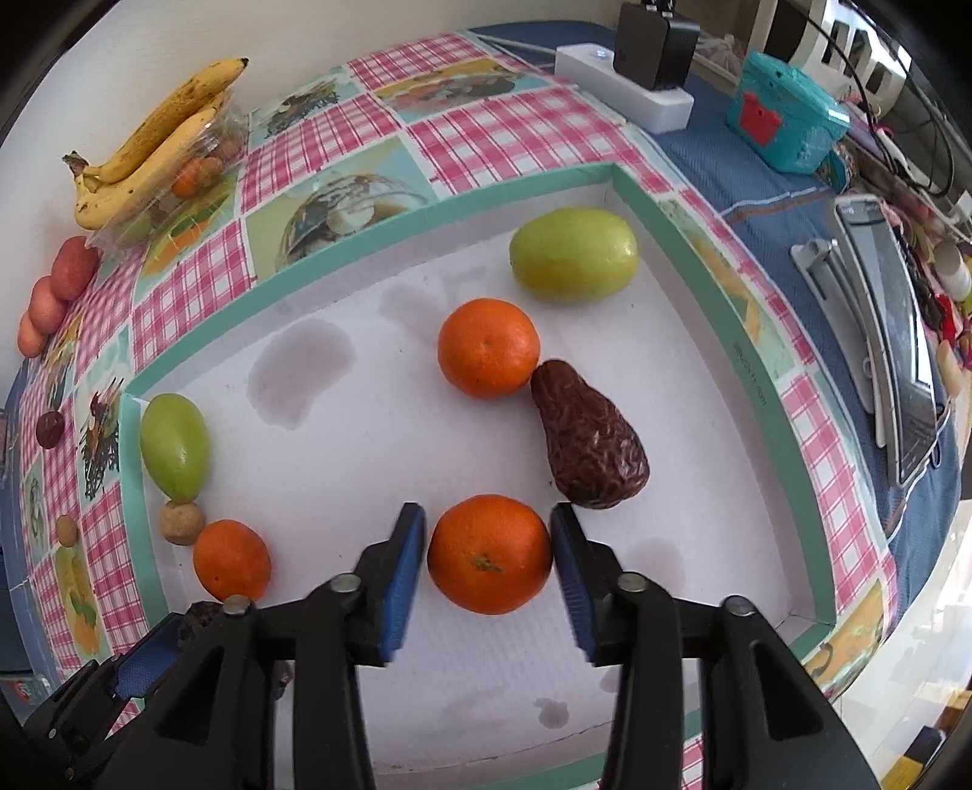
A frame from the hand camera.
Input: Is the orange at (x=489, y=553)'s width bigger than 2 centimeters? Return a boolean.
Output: True
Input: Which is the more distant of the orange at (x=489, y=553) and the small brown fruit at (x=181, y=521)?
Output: The small brown fruit
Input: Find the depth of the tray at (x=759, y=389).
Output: Roughly 11.6 centimeters
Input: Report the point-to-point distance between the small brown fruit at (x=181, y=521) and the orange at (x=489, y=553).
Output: Roughly 14.5 centimeters
